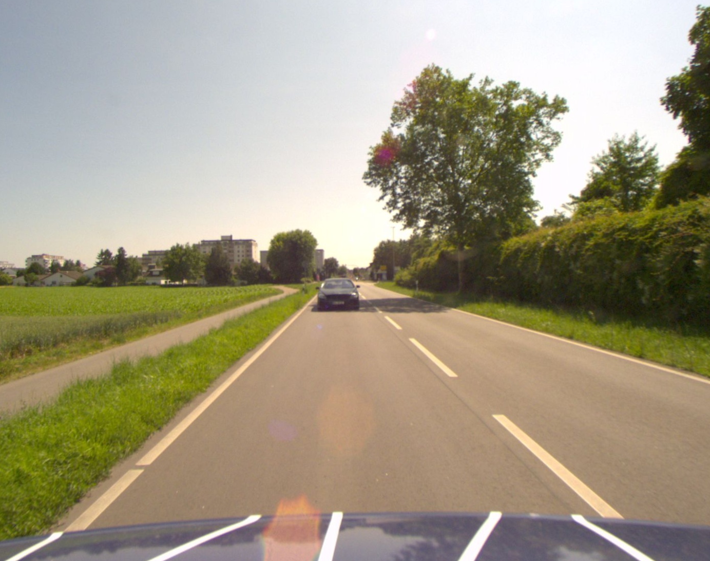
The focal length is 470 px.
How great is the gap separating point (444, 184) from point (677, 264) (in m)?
22.2

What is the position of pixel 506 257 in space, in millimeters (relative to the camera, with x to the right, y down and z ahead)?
(6797, -1017, 21304)

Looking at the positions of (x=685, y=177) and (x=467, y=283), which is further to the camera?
(x=467, y=283)

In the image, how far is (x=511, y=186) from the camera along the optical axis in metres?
25.8

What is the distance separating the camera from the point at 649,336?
399 inches

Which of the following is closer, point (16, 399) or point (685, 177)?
point (16, 399)

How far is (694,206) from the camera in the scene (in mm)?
11673

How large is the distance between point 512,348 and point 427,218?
21334 millimetres

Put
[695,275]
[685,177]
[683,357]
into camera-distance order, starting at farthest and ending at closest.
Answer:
[685,177] > [695,275] > [683,357]

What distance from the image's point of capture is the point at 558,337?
11.5 meters

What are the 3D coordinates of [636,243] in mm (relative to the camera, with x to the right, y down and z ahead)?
(7072, -936, 12040)

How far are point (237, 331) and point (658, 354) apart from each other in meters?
9.40

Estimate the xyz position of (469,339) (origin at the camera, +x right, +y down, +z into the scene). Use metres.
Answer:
(2.81, 1.46, 11.71)

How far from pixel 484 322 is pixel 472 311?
3.65 m

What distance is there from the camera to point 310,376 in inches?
305

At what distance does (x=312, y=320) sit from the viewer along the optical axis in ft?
56.5

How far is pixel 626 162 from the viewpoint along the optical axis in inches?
959

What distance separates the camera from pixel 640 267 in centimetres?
1200

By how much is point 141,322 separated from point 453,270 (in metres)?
23.0

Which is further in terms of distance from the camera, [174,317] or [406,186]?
[406,186]

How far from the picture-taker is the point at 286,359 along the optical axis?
9.37 m

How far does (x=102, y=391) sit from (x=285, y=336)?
6510 millimetres

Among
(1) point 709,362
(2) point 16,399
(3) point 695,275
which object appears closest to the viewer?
(1) point 709,362
